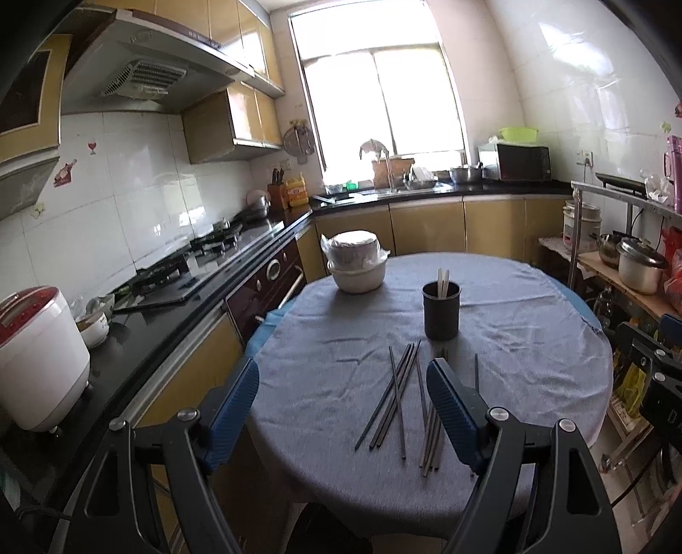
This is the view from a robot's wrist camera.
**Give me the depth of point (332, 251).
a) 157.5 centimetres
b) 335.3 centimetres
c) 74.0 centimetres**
c) 74.0 centimetres

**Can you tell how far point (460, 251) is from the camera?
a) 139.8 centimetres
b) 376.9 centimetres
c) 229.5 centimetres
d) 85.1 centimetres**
a) 139.8 centimetres

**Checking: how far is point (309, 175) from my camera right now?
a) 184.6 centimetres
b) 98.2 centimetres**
a) 184.6 centimetres

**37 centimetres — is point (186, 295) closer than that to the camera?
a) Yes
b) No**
b) No

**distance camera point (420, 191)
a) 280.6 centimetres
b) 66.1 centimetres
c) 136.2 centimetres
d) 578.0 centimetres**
c) 136.2 centimetres

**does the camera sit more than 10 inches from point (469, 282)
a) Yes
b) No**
a) Yes

